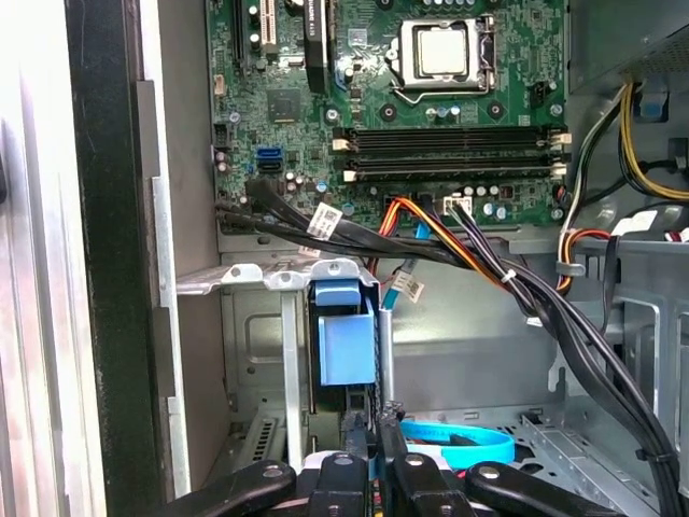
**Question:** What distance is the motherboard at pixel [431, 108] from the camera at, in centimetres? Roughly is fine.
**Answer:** 29

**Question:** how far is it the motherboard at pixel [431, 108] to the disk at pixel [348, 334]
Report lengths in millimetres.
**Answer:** 196

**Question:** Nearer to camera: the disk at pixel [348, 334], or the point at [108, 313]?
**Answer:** point at [108, 313]

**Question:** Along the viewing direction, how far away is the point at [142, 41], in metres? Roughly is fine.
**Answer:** 0.14

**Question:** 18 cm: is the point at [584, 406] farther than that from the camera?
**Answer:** yes

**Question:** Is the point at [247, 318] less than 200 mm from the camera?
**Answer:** no

